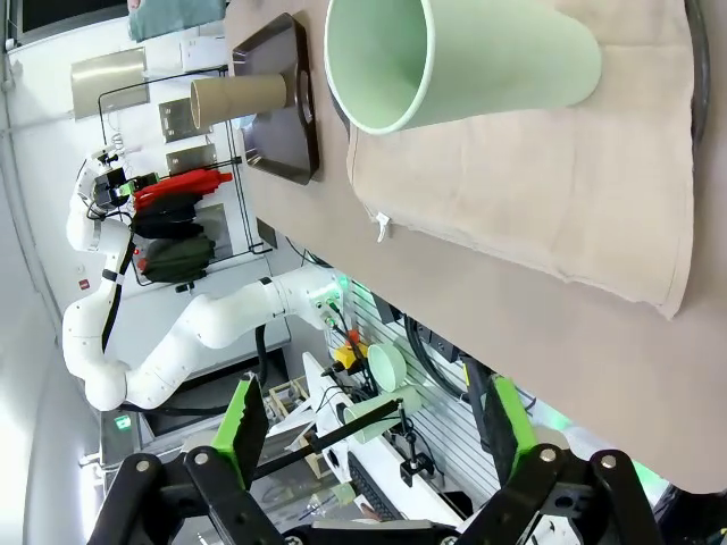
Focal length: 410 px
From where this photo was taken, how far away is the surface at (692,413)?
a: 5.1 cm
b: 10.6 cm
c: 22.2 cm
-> c
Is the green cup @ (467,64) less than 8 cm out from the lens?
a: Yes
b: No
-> b
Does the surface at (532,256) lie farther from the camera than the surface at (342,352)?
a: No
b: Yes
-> a
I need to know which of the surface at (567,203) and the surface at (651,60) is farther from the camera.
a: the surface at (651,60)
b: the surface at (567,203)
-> b
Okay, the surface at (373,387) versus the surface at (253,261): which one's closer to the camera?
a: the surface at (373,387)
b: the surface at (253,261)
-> a
